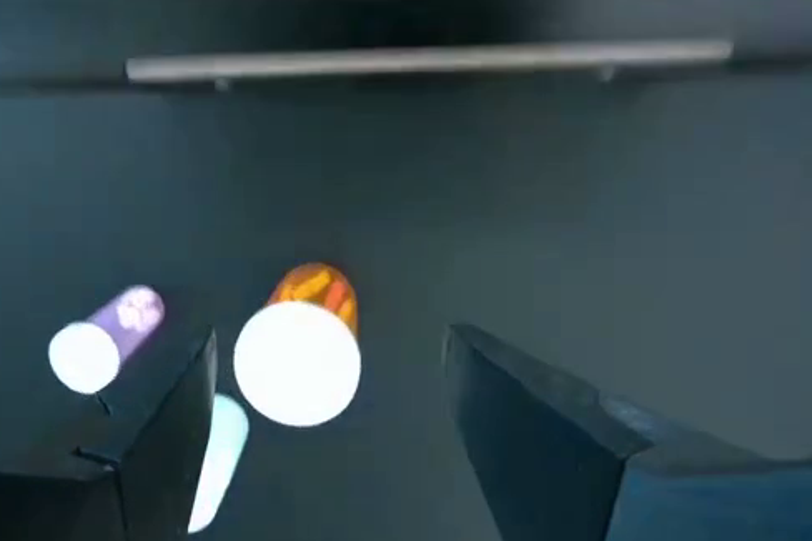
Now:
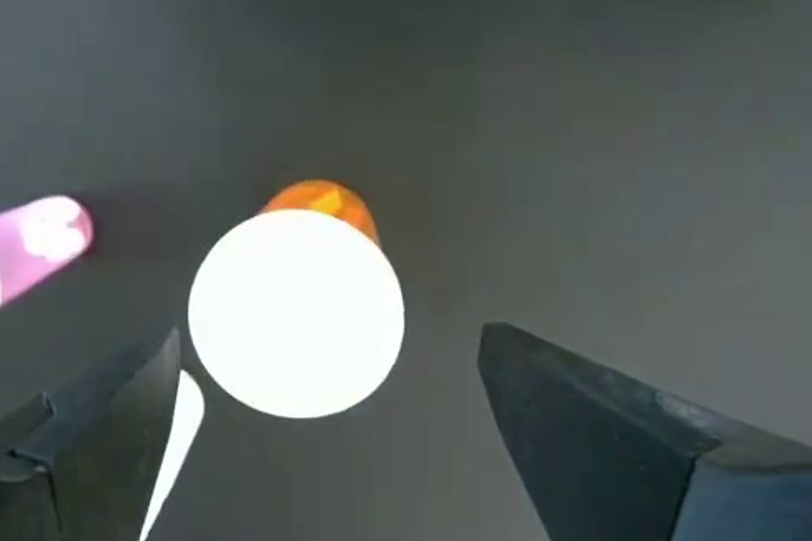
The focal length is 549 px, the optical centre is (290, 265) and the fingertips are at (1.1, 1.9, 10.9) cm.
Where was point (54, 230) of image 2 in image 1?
[138, 310]
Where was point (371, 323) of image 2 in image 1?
[337, 366]
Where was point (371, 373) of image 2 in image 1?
[339, 395]
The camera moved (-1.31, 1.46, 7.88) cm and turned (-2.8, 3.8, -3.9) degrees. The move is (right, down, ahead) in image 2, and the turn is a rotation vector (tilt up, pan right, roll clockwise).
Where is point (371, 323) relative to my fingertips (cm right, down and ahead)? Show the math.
In image 1: (337, 366)
Lens distortion: small
With the camera's turn undone = (337, 366) rotated by (2.8, -3.8, 3.9) degrees = (294, 340)
Shift in x = 294 - 371 = -77 px
Pixels from centre = 294 - 290 = 4 px
Depth = (focal length · move right - pixels from centre · move ahead) / shift = (549 · (-1.31) - 4 · 7.88) / (-77) = (-719.19 - 31.52) / (-77) = -750.71 / (-77) = 9.7 cm
Right of the camera = (x - centre x) · depth / focal length = (371 - 290) · 9.7 / 549 = 1.4 cm
Down from the camera = (y - centre y) · depth / focal length = (323 - 265) · 9.7 / 549 = 1.0 cm
From the fingertips = (right, down, depth) - fingertips = (1.4, 1.0, 9.7) - (1.1, 1.9, 10.9) = (0.3, -0.9, -1.2) cm
Between the fingers? maybe
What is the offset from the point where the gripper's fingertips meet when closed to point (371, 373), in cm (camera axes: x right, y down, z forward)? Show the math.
In image 1: (339, 395)
Lens distortion: small
With the camera's turn undone = (339, 395) rotated by (2.8, -3.8, 3.9) degrees = (294, 368)
Shift in x = 294 - 371 = -77 px
Pixels from centre = 294 - 290 = 4 px
Depth = (focal length · move right - pixels from centre · move ahead) / shift = (549 · (-1.31) - 4 · 7.88) / (-77) = (-719.19 - 31.52) / (-77) = -750.71 / (-77) = 9.7 cm
Right of the camera = (x - centre x) · depth / focal length = (371 - 290) · 9.7 / 549 = 1.4 cm
Down from the camera = (y - centre y) · depth / focal length = (373 - 265) · 9.7 / 549 = 1.9 cm
From the fingertips = (right, down, depth) - fingertips = (1.4, 1.9, 9.7) - (1.1, 1.9, 10.9) = (0.3, 0.0, -1.2) cm
Between the fingers? yes
